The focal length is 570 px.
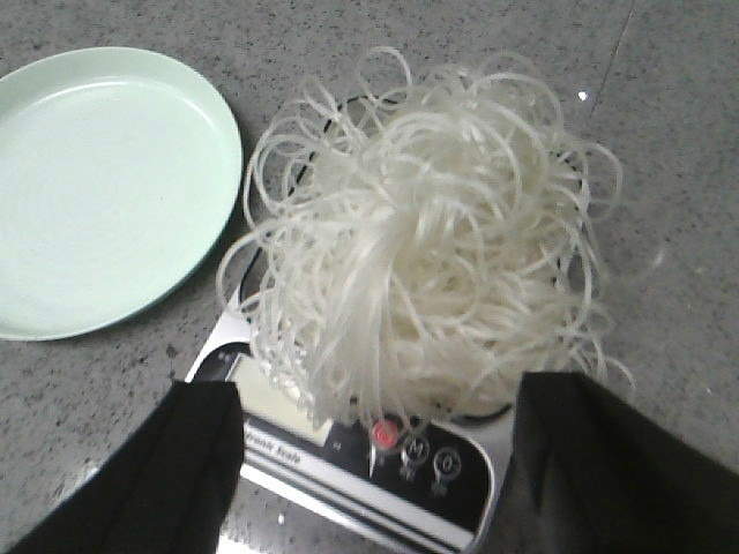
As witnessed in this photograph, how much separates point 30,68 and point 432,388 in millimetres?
313

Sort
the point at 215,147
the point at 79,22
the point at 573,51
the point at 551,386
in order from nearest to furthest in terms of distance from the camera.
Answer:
the point at 551,386 < the point at 215,147 < the point at 573,51 < the point at 79,22

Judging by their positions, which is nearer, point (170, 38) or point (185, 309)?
point (185, 309)

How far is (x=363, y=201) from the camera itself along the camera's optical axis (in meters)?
0.207

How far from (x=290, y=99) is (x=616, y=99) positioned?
202mm

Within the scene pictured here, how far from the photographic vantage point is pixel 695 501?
7.0 cm

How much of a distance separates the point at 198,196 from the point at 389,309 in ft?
0.567

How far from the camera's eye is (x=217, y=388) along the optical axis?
0.103 m

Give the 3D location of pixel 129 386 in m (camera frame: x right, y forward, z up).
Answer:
(-0.118, 0.287, -0.061)

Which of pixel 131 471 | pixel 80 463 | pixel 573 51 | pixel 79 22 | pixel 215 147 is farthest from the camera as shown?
pixel 79 22

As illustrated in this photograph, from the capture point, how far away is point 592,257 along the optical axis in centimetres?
30.8

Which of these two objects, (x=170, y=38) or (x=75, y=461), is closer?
(x=75, y=461)

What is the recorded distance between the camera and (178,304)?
30.4cm

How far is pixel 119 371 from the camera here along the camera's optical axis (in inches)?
11.45

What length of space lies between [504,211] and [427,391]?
74mm

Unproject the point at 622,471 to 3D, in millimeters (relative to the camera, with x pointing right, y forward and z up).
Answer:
(36, 81, -29)

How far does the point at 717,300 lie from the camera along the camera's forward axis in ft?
0.978

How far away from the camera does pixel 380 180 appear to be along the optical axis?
0.668 feet

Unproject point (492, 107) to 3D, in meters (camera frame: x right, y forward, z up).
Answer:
(0.047, 0.210, 0.057)

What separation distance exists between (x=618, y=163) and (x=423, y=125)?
17.5cm

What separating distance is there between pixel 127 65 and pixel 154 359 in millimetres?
188

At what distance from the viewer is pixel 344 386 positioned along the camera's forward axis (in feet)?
0.689

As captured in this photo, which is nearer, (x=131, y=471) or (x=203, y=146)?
(x=131, y=471)
